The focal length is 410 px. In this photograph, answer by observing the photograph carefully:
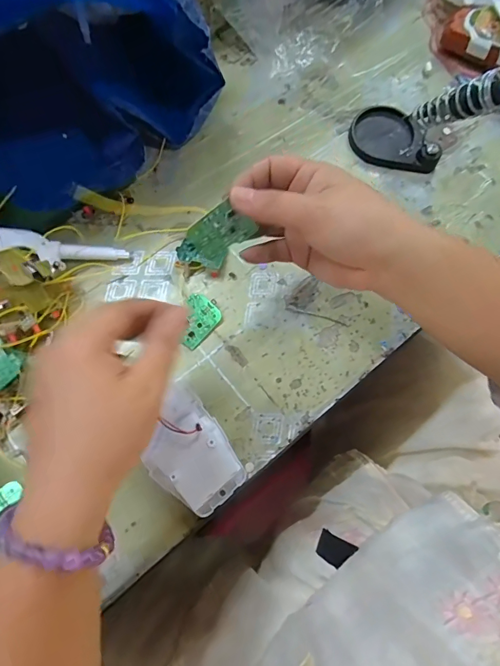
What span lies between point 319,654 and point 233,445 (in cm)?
14.5

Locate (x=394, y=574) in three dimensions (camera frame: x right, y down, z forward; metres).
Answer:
(0.094, 0.157, 0.266)

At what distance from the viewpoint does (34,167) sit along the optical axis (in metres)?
0.412

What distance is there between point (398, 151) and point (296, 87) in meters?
0.138

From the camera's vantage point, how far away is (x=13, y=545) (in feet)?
0.606

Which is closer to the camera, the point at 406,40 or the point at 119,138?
the point at 119,138

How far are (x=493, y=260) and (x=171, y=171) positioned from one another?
306 millimetres

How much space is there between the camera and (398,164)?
1.353 ft

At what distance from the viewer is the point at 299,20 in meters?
0.413

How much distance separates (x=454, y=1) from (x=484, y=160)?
0.671 feet

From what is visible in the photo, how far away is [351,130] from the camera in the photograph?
42.4cm

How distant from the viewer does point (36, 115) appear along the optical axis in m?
0.444

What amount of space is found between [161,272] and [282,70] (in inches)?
9.45

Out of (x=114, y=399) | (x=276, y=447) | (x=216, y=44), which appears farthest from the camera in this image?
(x=216, y=44)

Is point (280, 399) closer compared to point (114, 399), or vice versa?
point (114, 399)

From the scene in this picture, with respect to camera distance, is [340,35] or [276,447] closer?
[276,447]

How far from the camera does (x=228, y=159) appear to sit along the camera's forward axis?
425 mm

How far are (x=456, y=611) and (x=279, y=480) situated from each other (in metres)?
0.610

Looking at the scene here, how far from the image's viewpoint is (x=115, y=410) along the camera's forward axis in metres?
0.206

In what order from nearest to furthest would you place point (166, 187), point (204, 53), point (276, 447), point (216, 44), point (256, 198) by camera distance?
point (256, 198) → point (276, 447) → point (204, 53) → point (166, 187) → point (216, 44)

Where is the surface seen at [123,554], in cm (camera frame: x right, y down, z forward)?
(-9.5, 16.6, 30.7)

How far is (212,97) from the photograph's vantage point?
39.8cm

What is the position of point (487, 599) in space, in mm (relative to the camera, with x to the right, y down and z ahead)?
(125, 140, 215)
